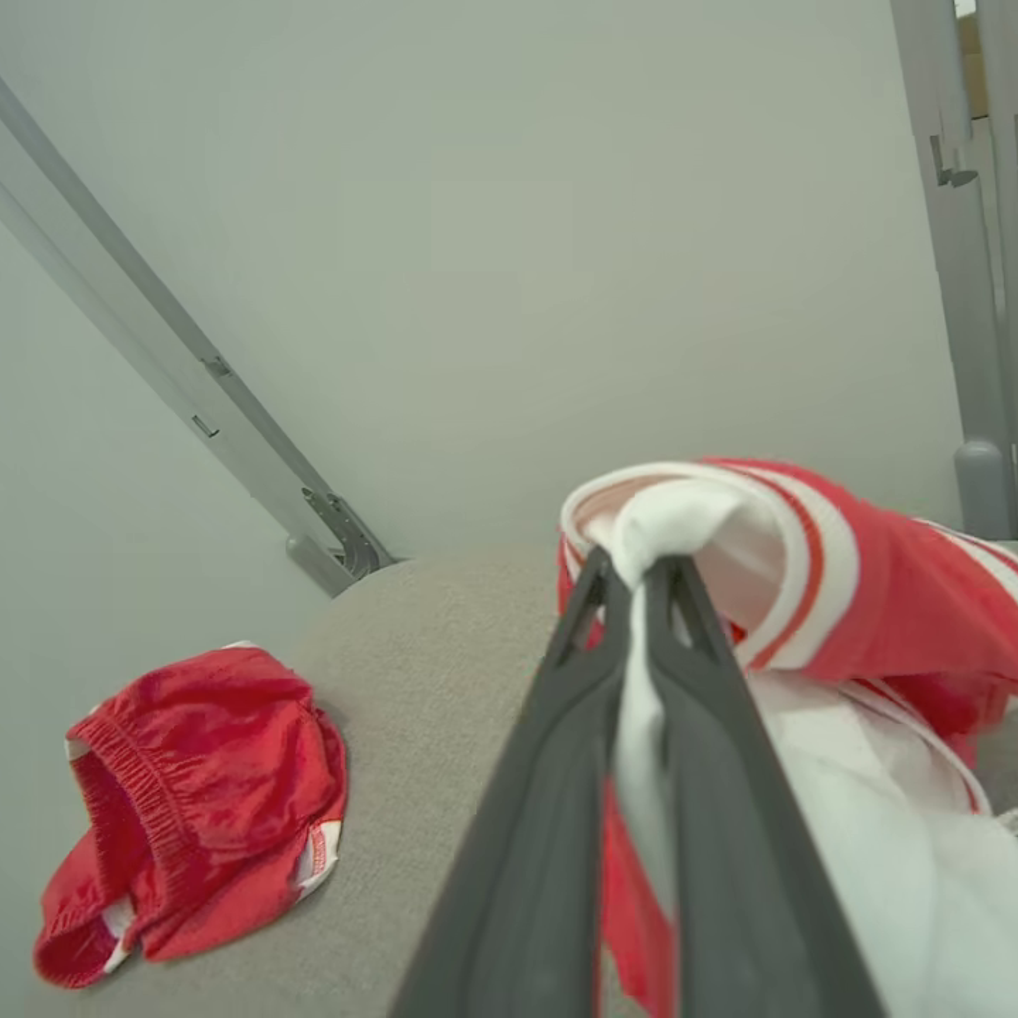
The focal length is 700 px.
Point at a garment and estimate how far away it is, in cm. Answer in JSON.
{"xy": [207, 754], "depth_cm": 40.3}
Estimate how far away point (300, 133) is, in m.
0.695
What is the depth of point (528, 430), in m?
0.841
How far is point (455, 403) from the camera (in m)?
0.866
